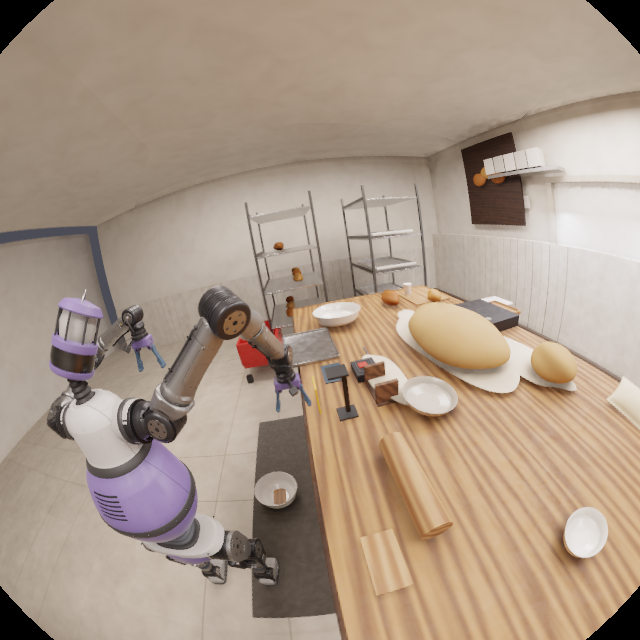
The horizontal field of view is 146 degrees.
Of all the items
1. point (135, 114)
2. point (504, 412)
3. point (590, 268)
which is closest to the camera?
point (504, 412)

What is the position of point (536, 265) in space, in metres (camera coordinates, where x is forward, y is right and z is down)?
(2.460, 2.946, -0.742)

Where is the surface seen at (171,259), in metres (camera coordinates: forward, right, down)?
(4.439, -3.057, -1.245)

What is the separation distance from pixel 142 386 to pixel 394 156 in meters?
6.425

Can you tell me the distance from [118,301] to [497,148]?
309.84 inches

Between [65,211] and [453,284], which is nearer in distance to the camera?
[65,211]

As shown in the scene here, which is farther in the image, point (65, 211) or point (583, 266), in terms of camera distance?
point (65, 211)

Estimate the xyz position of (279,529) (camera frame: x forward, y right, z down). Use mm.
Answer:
(1199, -259, 1342)

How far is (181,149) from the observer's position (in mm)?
2358

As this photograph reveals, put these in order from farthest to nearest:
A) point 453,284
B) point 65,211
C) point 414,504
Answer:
1. point 453,284
2. point 65,211
3. point 414,504

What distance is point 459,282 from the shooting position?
14.592ft

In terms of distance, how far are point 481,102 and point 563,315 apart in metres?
2.828

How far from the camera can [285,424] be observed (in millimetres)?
2219

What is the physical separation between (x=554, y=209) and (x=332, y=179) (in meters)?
3.910

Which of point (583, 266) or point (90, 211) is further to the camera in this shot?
point (90, 211)

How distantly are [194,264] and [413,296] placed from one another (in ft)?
13.808

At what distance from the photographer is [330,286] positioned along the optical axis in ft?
16.648

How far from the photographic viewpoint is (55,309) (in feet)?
10.440

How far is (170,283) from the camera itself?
458.7 cm

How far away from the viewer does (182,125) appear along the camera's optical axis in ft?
5.898

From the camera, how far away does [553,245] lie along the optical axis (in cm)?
208.0

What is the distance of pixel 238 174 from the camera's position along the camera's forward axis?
4127 mm

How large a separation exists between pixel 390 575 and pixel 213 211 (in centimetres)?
528.8
